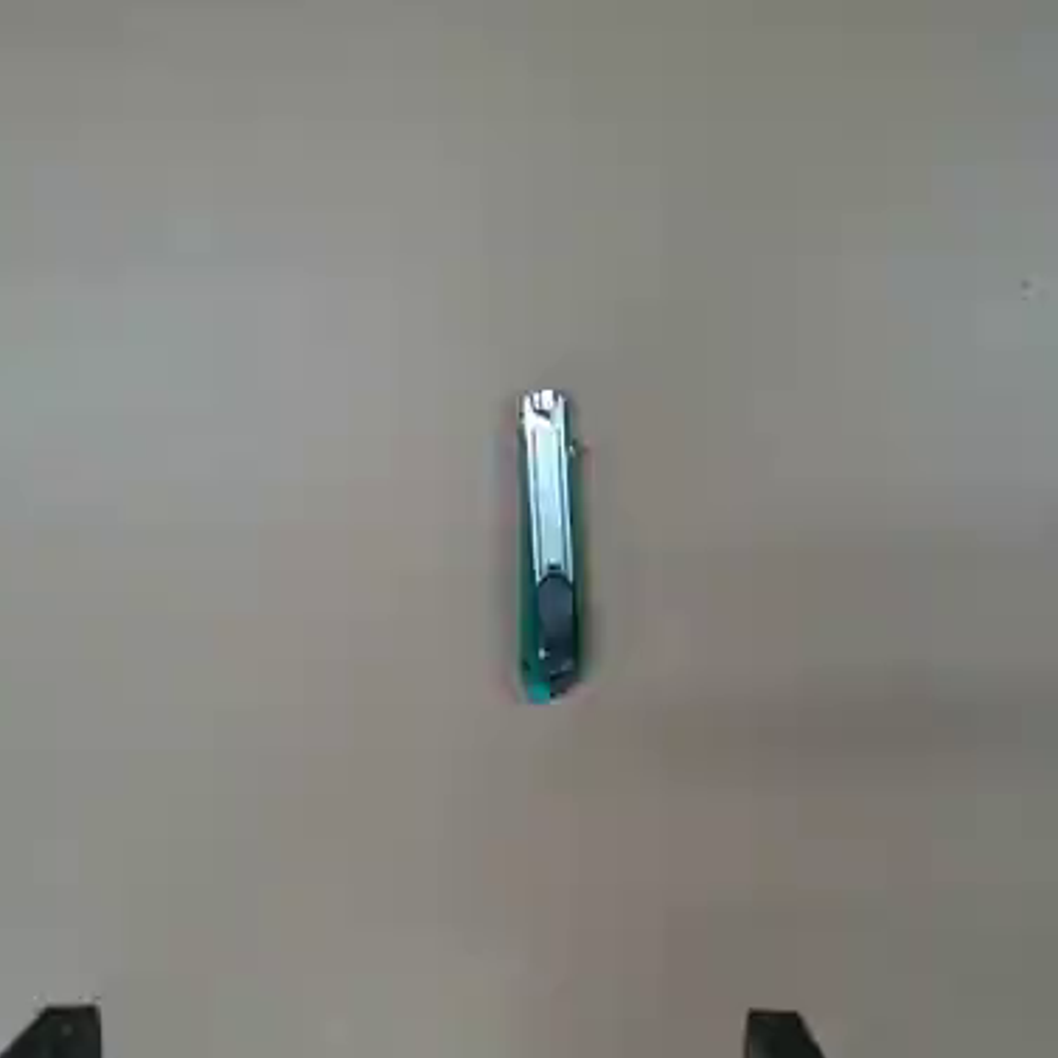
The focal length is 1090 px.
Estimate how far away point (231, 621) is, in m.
0.633
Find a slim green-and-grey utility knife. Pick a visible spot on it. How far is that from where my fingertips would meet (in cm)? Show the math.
Where the fingertips would meet: pixel (430, 1028), depth ≈ 15.6 cm
Slim green-and-grey utility knife: pixel (548, 447), depth ≈ 59.7 cm
Ahead = object depth - fingertip depth = 59.7 - 15.6 = 44.1 cm
Right of the fingertips ≈ 4.2 cm
Down from the fingertips ≈ -17.5 cm
Distance = √(ahead² + right² + down²) = √(44.1² + 4.2² + (-17.5)²) = 47.6 cm
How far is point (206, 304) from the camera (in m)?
0.598
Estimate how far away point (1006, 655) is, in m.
0.618
